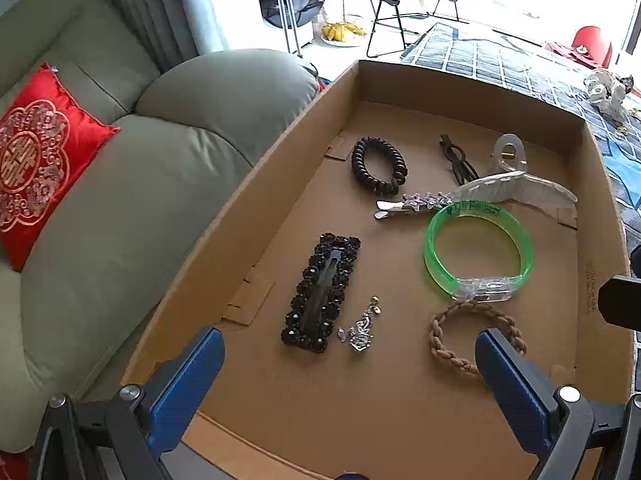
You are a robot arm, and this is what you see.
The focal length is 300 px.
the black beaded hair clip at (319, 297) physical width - 2.8 cm
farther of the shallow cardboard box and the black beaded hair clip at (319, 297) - the black beaded hair clip
